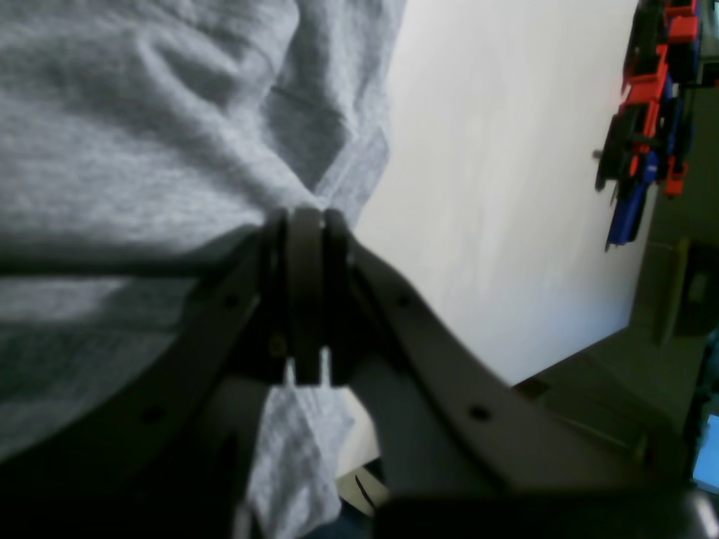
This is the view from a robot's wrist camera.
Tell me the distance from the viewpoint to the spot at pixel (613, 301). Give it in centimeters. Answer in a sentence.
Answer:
The spot at pixel (613, 301) is at a depth of 67.9 centimeters.
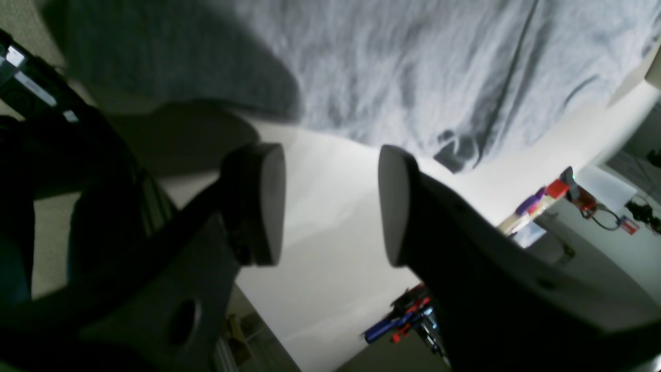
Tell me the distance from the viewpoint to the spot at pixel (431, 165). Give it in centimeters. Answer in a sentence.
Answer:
The spot at pixel (431, 165) is at a depth of 22.3 centimeters.
